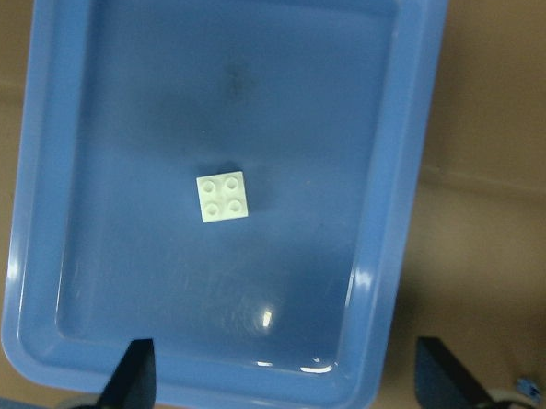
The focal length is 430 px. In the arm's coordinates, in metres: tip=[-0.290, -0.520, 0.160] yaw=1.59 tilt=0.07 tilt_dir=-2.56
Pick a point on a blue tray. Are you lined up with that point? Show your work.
Blue tray: at (283, 75)
Where the gripper would land: (277, 253)
Gap right in the picture ≈ 0.006 m
Gap up in the picture ≈ 0.136 m
Picture right, in the arm's axes = (cos(yaw), sin(yaw)) = (cos(1.59), sin(1.59)) = (-0.019, 1.000)
Picture up, in the arm's axes = (-sin(yaw), cos(yaw)) = (-1.000, -0.019)
Move = gap right · picture right + gap up · picture up = 0.006 · (-0.019, 1.000) + 0.136 · (-1.000, -0.019) = (-0.136, 0.003) m
New position = tip + move = (-0.290, -0.520) + (-0.136, 0.003) = (-0.426, -0.517) m
Length of the move = √((-0.136)² + 0.003²) = 0.136 m
Lined up (within 0.02 m)? 0.136 ≥ 0.02, so no
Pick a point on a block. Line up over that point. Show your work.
Block: at (221, 192)
Where the gripper would land: (277, 253)
Gap right in the picture ≈ -0.040 m
Gap up in the picture ≈ 0.050 m
Picture right, in the arm's axes = (cos(yaw), sin(yaw)) = (cos(1.59), sin(1.59)) = (-0.019, 1.000)
Picture up, in the arm's axes = (-sin(yaw), cos(yaw)) = (-1.000, -0.019)
Move = gap right · picture right + gap up · picture up = -0.040 · (-0.019, 1.000) + 0.050 · (-1.000, -0.019) = (-0.049, -0.041) m
New position = tip + move = (-0.290, -0.520) + (-0.049, -0.041) = (-0.339, -0.561) m
Length of the move = √((-0.049)² + (-0.041)²) = 0.064 m
Lined up already (within 0.02 m)? 0.064 ≥ 0.02, so no
